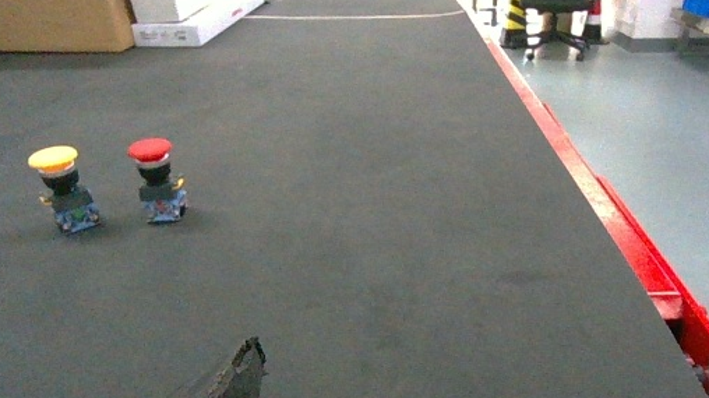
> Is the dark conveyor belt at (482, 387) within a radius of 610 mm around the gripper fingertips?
yes
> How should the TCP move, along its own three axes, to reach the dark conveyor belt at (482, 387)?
right by 20 mm; down by 218 mm; forward by 203 mm
